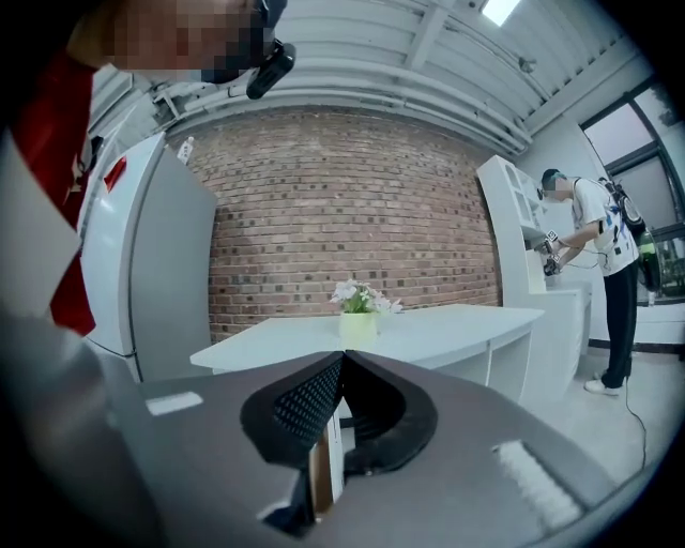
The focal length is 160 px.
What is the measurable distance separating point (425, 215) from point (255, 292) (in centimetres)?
120.6

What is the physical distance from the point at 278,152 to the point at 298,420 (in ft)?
4.514

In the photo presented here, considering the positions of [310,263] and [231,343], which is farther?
[310,263]

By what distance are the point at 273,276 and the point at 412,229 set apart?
91.7cm

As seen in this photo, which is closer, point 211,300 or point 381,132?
point 211,300

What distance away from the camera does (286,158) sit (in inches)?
37.93

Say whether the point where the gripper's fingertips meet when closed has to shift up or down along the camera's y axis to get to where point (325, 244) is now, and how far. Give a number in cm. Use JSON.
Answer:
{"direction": "up", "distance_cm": 21.3}

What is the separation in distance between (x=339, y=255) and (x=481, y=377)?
0.871 meters

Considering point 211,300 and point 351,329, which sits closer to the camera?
point 351,329

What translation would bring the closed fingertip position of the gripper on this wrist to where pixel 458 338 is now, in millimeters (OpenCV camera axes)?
(312, 125, 254)

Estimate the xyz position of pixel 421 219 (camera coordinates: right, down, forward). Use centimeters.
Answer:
(52.7, -35.7, 101.9)

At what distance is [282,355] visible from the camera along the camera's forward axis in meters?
0.338

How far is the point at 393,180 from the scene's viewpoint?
1.032 m

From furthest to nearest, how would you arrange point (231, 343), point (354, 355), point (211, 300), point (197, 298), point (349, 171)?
1. point (349, 171)
2. point (211, 300)
3. point (197, 298)
4. point (231, 343)
5. point (354, 355)

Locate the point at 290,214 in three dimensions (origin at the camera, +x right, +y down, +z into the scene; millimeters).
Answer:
(-327, -349, 925)

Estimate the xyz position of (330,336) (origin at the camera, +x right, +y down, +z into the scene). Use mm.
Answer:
(-45, 206, 491)

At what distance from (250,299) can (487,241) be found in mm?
1796

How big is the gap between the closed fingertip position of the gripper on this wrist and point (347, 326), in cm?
39.2

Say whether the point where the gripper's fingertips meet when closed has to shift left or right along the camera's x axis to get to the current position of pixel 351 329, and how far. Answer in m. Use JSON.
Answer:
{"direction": "right", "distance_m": 0.029}

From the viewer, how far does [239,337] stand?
461 millimetres

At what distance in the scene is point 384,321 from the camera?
66.8cm

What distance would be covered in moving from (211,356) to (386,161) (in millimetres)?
1425

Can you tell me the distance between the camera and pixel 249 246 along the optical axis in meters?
0.877

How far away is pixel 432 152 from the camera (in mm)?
1122

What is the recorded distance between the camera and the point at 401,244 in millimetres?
982

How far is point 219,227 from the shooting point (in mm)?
865

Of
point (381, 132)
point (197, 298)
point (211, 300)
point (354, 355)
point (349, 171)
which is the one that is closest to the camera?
point (354, 355)
